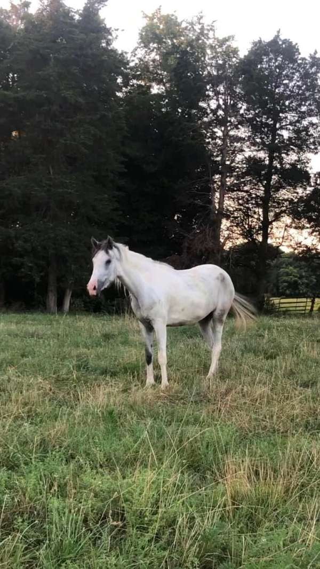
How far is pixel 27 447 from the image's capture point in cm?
329

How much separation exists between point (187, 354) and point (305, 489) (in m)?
4.71

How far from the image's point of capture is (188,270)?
6578 mm

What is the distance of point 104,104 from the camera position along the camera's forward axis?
22.1 meters

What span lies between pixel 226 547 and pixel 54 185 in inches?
752

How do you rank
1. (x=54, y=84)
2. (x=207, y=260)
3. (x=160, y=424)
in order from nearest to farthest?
(x=160, y=424), (x=54, y=84), (x=207, y=260)

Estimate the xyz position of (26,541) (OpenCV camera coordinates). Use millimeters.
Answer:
(-702, 1349, 2252)

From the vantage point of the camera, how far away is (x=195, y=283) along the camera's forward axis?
6.36 metres

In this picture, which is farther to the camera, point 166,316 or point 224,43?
point 224,43

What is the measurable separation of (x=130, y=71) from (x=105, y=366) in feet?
87.4

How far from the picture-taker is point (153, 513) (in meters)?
2.51

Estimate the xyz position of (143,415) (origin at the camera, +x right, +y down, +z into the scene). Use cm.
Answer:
(-16, 128, 420)

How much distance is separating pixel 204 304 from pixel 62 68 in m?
17.6

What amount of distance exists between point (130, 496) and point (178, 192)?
80.1 feet

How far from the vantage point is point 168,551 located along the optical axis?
7.10ft

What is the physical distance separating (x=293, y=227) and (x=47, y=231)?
50.1 ft

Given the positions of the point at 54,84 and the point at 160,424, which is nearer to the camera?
the point at 160,424

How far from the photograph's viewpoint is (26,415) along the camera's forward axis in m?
4.09

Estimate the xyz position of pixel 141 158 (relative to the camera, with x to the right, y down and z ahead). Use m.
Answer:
(-1.12, -7.68, 26.09)

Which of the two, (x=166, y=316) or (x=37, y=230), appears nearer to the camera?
(x=166, y=316)

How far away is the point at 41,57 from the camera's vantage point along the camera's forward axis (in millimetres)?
19719

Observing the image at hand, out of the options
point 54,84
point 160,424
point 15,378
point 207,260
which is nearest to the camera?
point 160,424

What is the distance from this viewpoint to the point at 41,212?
68.4ft
